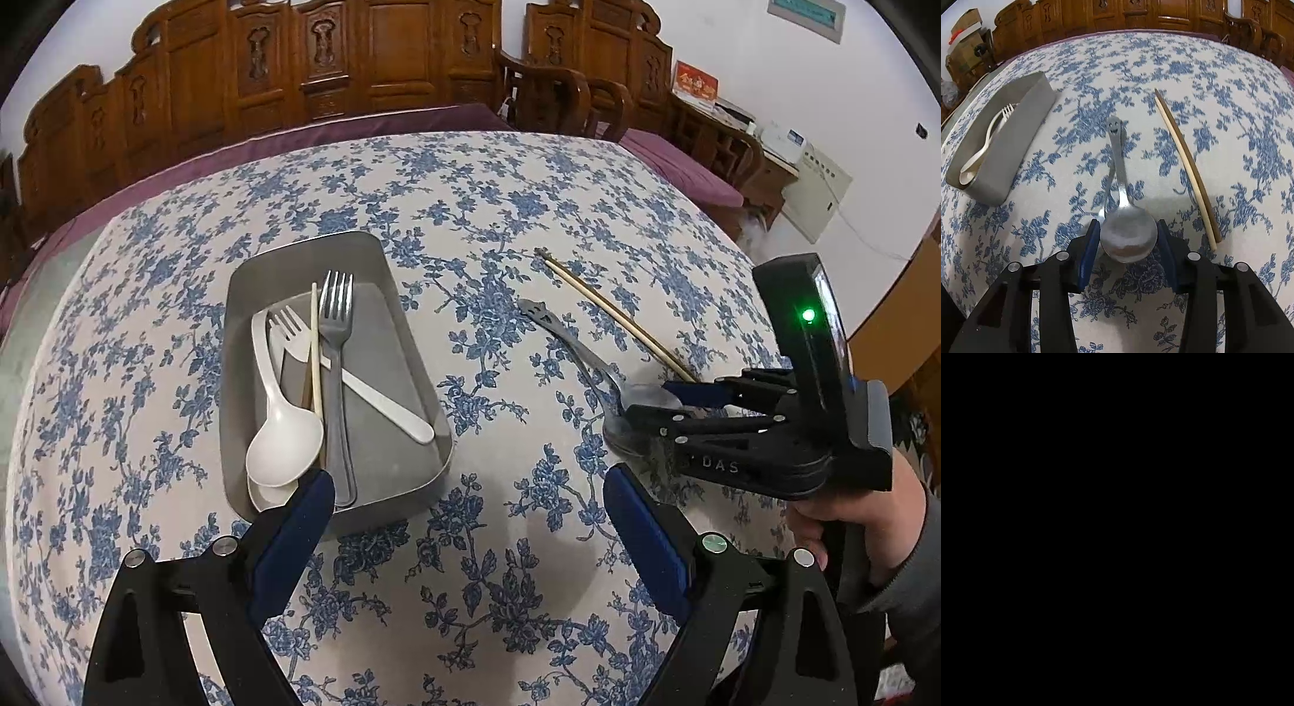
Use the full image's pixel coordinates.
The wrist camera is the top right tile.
Prompt: depth check: the metal spoon near (1127, 236) beyond the tray near (1001, 152)? Reply YES or NO.
Response: NO

Prompt: depth check: the point at (1147, 244) beyond the point at (1061, 258)? Reply YES or NO.
Response: YES

Prompt: depth check: the point at (1111, 103) beyond the point at (1032, 172)? Reply YES or NO.
Response: YES

Prompt: depth check: the point at (1146, 86) beyond the point at (1219, 303)? Reply YES or NO.
Response: YES

Prompt: Depth of the point at (1201, 81) from the viewer? Measure in millimeters.
Response: 220 millimeters

Prompt: How far would I have to move to get from the point at (1147, 244) to the tray near (1001, 152) in a straight line? Measure in millimeters.
Response: 178 millimeters

